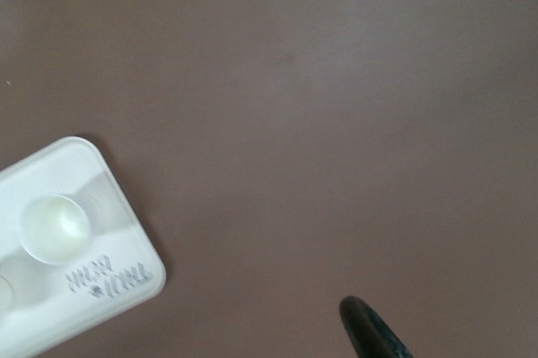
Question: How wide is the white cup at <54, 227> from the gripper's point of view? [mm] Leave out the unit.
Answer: 89

